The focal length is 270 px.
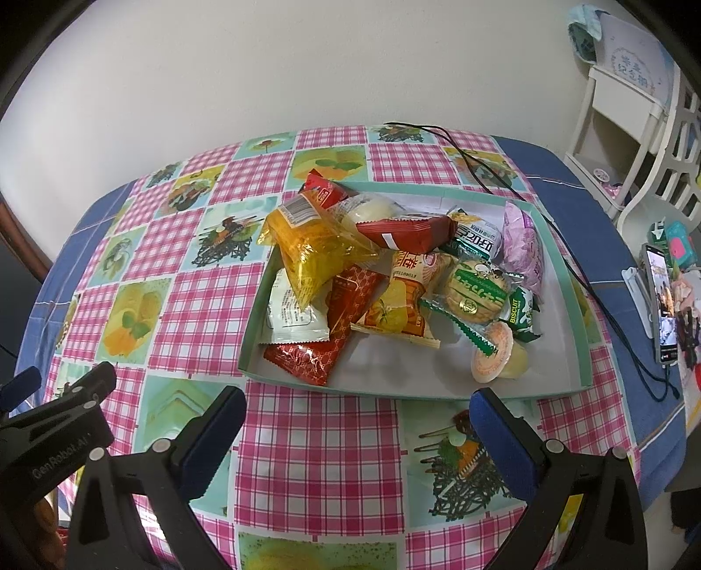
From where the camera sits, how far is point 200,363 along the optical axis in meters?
0.217

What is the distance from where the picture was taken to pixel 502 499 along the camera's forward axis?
0.140m

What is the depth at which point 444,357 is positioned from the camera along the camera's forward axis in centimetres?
20.8

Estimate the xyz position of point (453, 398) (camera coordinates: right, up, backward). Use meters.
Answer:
(0.068, -0.063, -0.173)

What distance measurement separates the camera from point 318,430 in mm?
185

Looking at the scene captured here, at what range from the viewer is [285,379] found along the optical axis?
0.205 meters

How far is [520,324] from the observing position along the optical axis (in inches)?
7.46

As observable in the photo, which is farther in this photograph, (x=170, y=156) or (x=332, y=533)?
(x=170, y=156)

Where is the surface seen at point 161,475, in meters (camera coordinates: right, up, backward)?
(-0.052, -0.044, -0.047)

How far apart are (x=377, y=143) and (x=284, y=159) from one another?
154 millimetres

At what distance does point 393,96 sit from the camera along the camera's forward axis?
0.390 m

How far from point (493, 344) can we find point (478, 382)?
0.031m

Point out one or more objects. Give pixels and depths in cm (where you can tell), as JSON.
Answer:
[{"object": "red packet", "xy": [403, 232], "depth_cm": 19.5}, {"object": "yellow packet", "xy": [313, 250], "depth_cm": 17.7}, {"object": "white shelf", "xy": [631, 119]}, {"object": "black cable", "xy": [481, 167]}, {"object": "stand", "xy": [638, 302]}, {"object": "shallow teal-rimmed tray", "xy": [565, 280], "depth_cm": 21.2}]

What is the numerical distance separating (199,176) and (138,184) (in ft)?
0.755

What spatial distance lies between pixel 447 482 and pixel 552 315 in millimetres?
187

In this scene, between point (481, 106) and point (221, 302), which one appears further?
point (481, 106)

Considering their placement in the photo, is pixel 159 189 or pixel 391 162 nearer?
pixel 391 162

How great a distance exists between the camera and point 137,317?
248 millimetres
